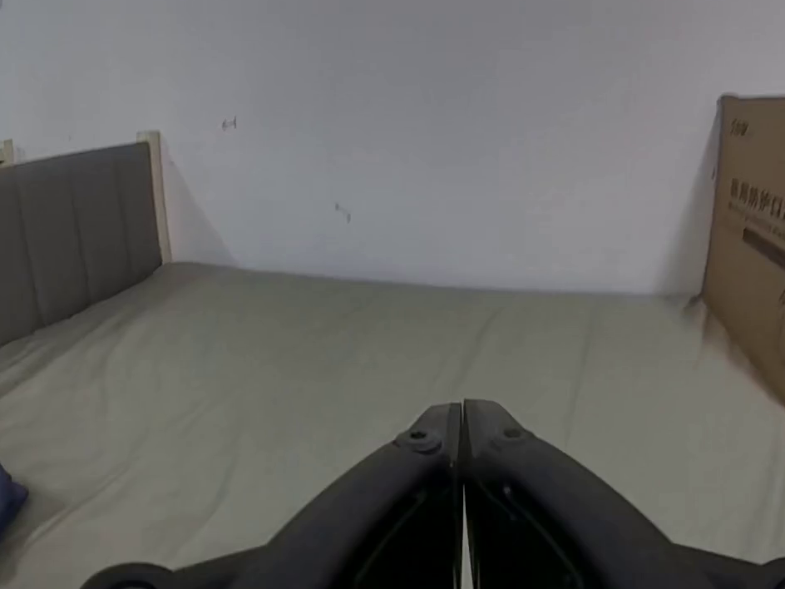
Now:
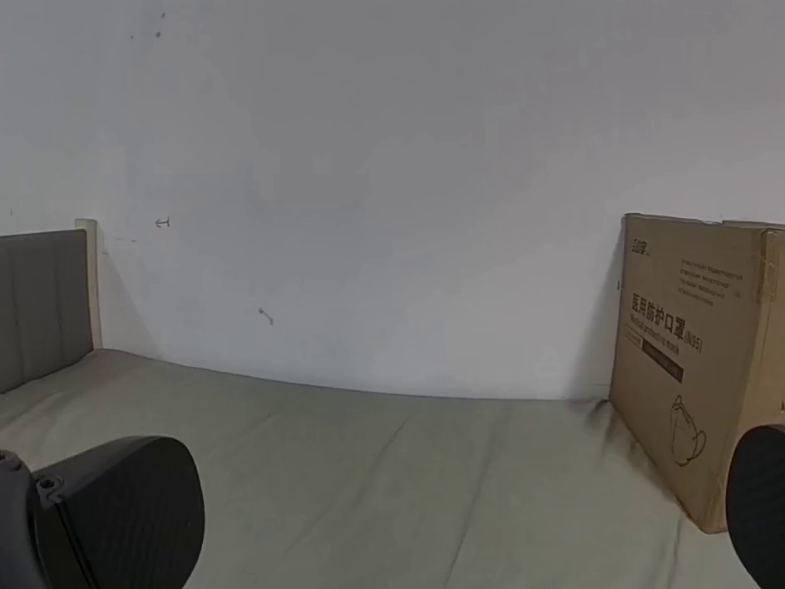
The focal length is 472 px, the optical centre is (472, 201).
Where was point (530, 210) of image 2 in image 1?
[622, 89]
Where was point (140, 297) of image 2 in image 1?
[209, 205]
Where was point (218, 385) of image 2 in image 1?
[294, 287]
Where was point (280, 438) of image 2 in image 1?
[363, 336]
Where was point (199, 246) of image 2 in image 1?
[269, 145]
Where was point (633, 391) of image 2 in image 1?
[730, 286]
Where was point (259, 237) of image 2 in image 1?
[333, 129]
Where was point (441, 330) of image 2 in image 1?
[529, 219]
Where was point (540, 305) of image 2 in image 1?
[633, 192]
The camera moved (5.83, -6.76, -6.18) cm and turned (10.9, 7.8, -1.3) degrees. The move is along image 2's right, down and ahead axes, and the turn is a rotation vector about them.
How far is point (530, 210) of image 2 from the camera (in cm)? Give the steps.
Same point in image 1: (622, 89)
Lens distortion: too large to triangulate
Depth ≈ 116.5 cm
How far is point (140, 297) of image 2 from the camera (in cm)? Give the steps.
Same point in image 1: (209, 205)
Lens distortion: too large to triangulate
Depth ≈ 113.7 cm
